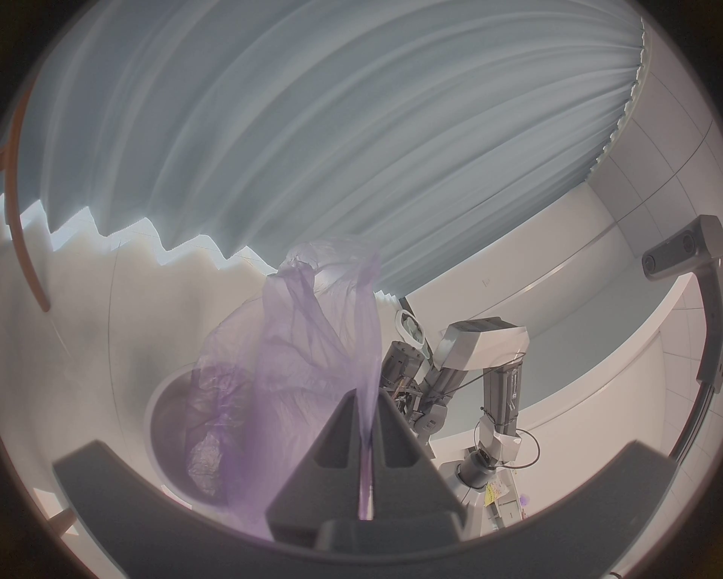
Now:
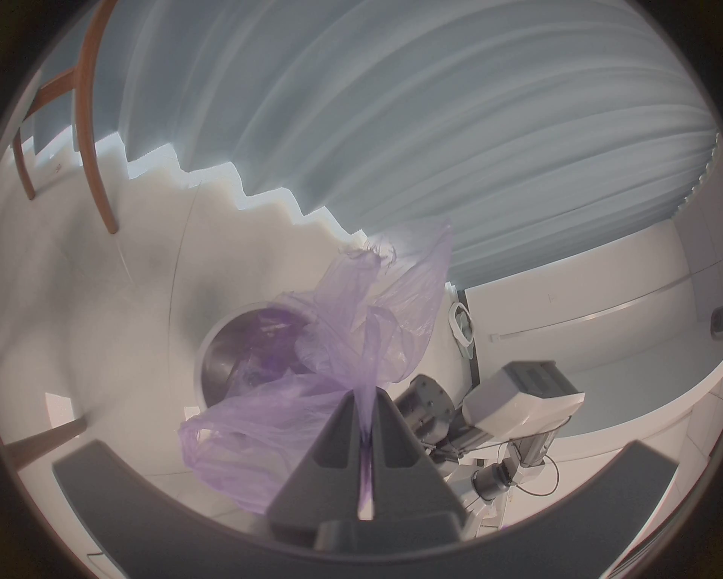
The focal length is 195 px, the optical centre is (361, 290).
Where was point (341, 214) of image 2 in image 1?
[264, 251]
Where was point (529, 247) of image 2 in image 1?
[453, 244]
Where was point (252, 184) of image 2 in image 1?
[169, 237]
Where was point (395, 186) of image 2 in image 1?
[311, 215]
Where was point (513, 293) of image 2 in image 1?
[450, 287]
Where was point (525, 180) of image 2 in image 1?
[433, 186]
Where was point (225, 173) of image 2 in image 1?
[142, 230]
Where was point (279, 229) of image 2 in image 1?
[204, 279]
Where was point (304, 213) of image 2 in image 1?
[226, 256]
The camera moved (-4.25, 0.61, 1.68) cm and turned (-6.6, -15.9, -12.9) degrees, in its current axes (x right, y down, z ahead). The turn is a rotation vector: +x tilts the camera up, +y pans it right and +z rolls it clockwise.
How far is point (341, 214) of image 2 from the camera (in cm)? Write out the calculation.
Match in image 1: (264, 251)
Lens distortion: small
Corrected for the turn = (264, 251) rotated by (6.6, 15.9, 12.9) degrees = (335, 217)
Shift in x = 335 - 341 = -6 px, too small to triangulate
Depth by eye ≈ 72.4 cm
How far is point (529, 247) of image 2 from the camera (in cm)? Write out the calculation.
Match in image 1: (453, 244)
Lens distortion: too large to triangulate
Depth by eye ≈ 103.1 cm
